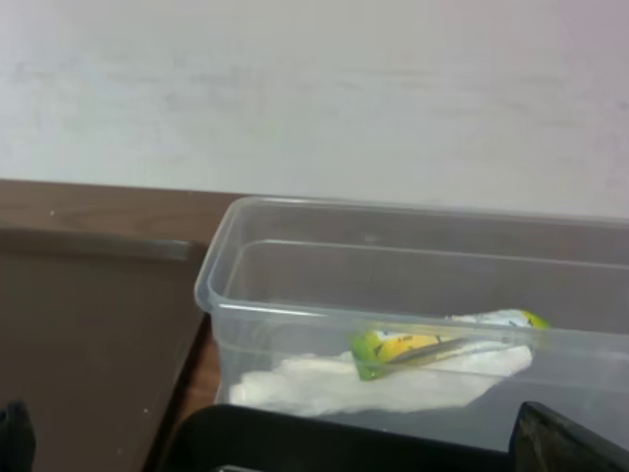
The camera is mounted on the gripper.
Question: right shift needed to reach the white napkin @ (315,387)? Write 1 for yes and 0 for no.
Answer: 1

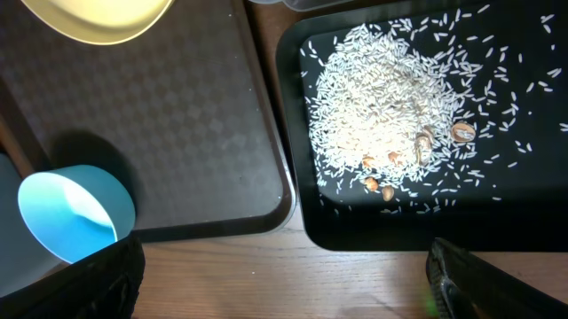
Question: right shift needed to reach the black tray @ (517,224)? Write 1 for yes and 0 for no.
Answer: 1

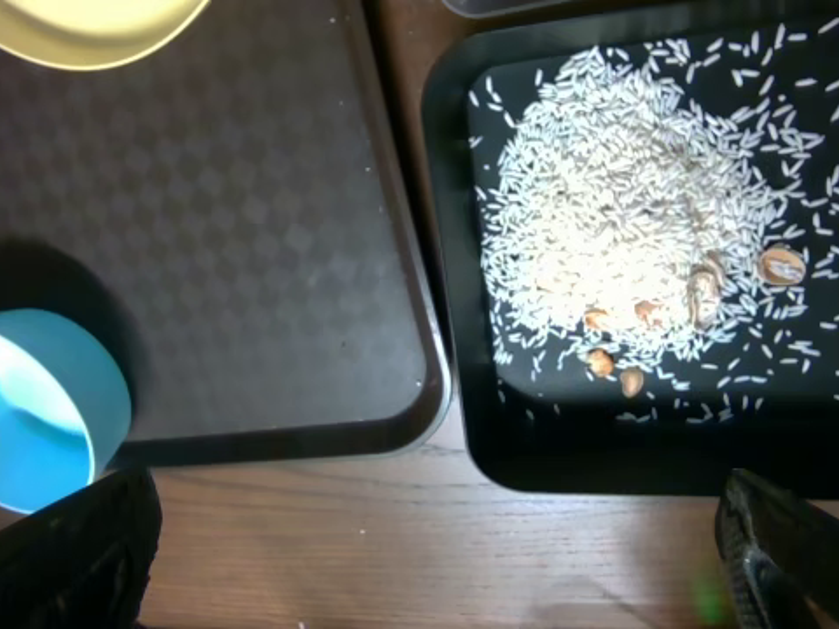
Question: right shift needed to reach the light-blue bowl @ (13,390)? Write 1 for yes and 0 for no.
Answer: 0

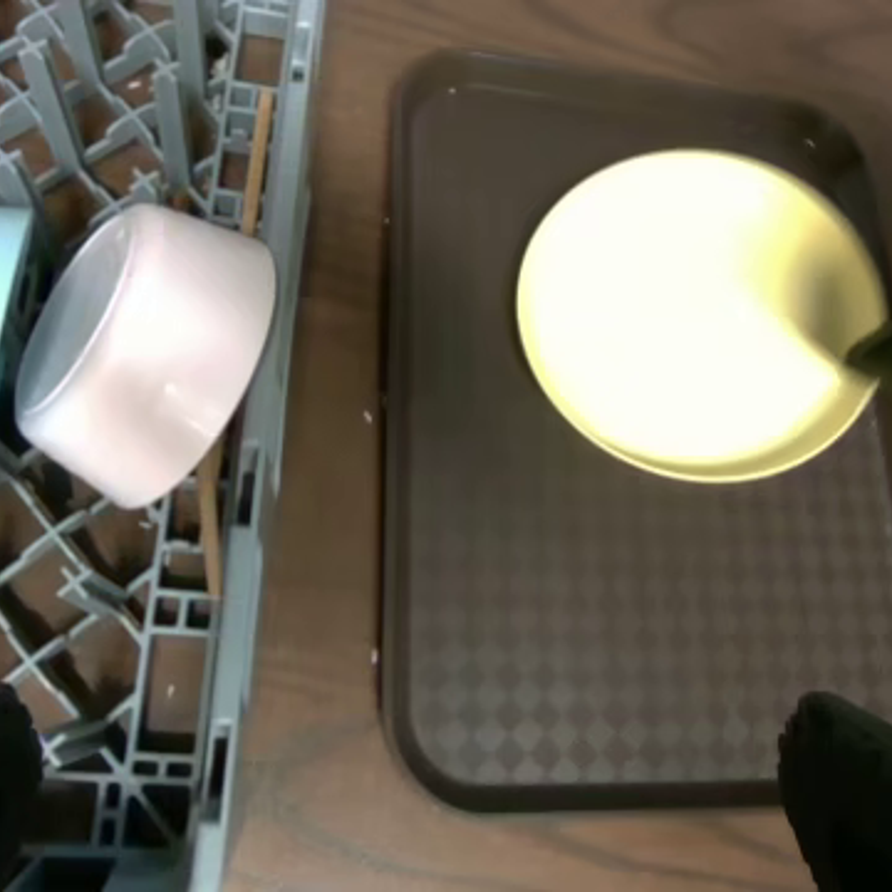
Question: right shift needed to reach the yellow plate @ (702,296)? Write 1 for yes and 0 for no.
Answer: 1

